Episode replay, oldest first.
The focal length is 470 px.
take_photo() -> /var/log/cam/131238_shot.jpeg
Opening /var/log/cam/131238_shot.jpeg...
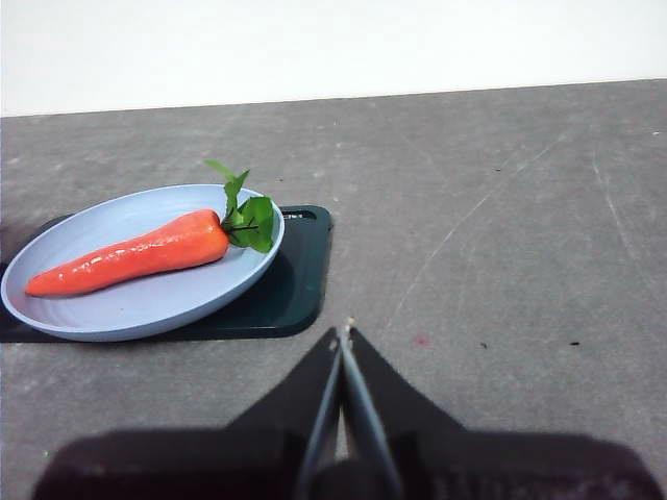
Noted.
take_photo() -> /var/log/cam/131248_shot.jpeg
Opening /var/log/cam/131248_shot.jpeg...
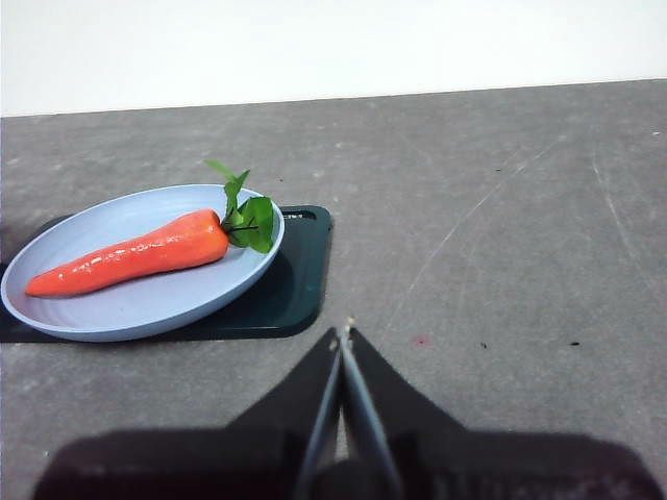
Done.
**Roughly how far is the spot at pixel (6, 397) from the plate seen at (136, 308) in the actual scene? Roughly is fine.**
86 mm

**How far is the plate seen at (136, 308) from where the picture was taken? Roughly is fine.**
322 mm

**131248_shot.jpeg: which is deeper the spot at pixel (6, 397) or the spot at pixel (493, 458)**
the spot at pixel (6, 397)

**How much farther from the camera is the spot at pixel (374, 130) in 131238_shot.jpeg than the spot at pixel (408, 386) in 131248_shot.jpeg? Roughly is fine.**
505 mm

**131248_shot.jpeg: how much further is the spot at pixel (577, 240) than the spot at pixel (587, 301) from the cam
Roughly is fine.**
57 mm

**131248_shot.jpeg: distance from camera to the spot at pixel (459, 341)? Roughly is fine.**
285 mm

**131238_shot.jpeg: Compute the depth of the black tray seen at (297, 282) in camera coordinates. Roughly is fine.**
336 mm

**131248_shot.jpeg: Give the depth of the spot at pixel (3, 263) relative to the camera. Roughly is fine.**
397 mm

